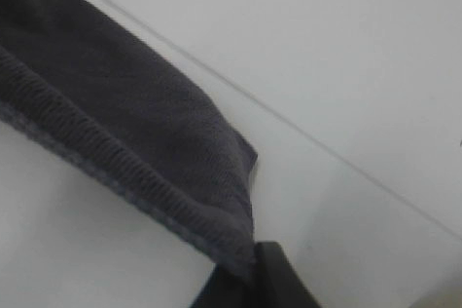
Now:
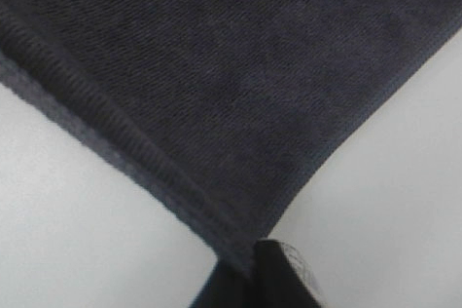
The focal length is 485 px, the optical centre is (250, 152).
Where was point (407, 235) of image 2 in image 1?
out of view
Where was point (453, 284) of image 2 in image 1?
out of view
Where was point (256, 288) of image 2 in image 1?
on the gripper
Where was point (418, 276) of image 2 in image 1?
out of view
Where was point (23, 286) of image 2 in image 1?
out of view
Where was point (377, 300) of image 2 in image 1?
out of view
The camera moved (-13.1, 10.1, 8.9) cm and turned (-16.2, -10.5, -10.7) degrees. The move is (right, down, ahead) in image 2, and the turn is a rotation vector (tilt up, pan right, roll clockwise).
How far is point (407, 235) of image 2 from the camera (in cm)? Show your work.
Match in image 1: out of view, so can't triangulate
Depth by eye ~ 19.0 cm
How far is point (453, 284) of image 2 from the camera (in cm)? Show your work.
Match in image 1: out of view, so can't triangulate
Depth by eye ~ 19.2 cm
